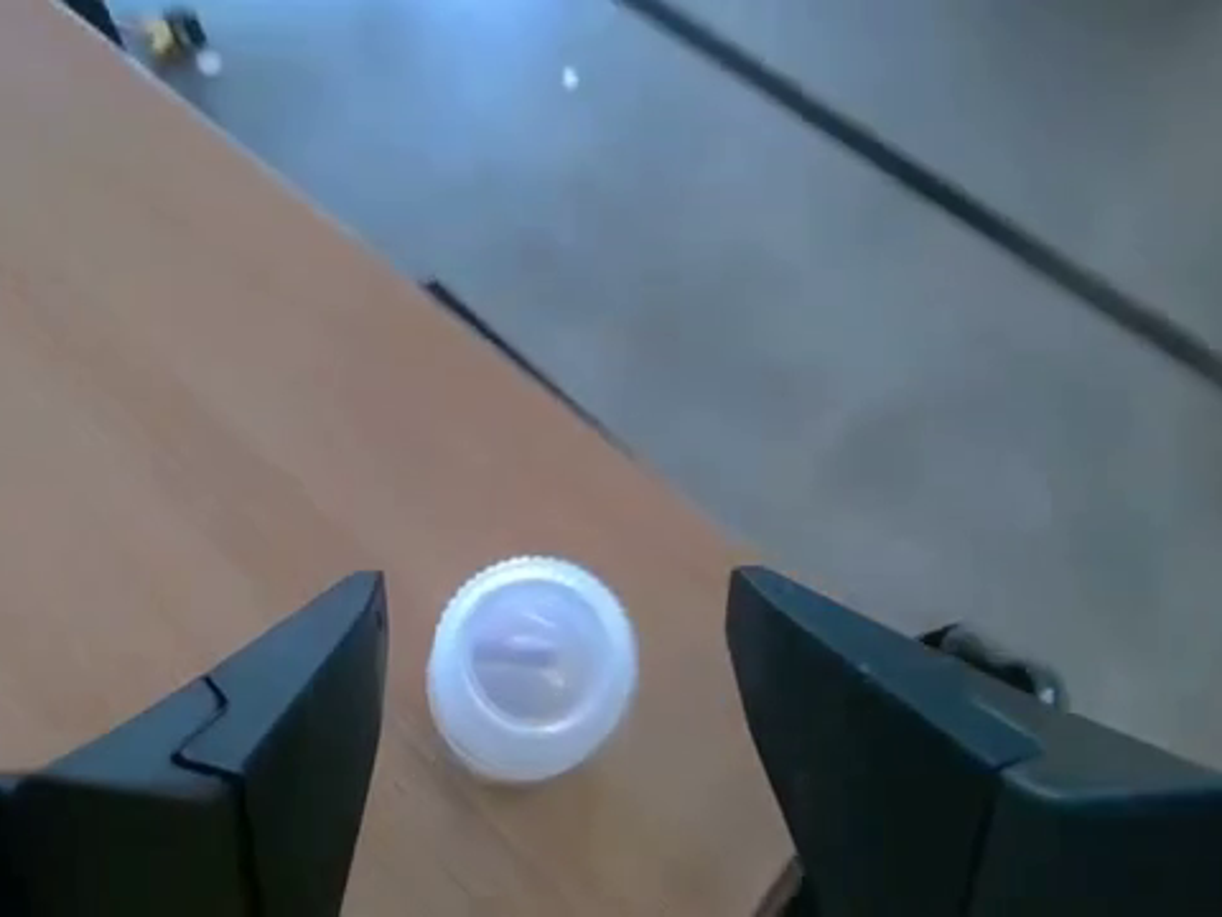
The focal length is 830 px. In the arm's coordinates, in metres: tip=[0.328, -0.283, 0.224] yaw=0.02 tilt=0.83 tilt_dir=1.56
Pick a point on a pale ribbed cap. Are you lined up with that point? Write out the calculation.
Pale ribbed cap: at (530, 668)
Where the gripper would land, going straight down: (554, 645)
Error right in the picture ≈ -0.003 m
Error up in the picture ≈ -0.004 m
Picture right, in the arm's axes = (cos(yaw), sin(yaw)) = (cos(0.02), sin(0.02)) = (1.000, 0.020)
Picture up, in the arm's axes = (-sin(yaw), cos(yaw)) = (-0.020, 1.000)
Move = error right × picture right + error up × picture up = -0.003 × (1.000, 0.020) + (-0.004) × (-0.020, 1.000) = (-0.003, -0.004) m
Target = tip + move = (0.328, -0.283) + (-0.003, -0.004) = (0.325, -0.287) m
Length of the move = √((-0.003)² + (-0.004)²) = 0.005 m
Lined up (within 0.02 m)? 0.005 < 0.02, so yes
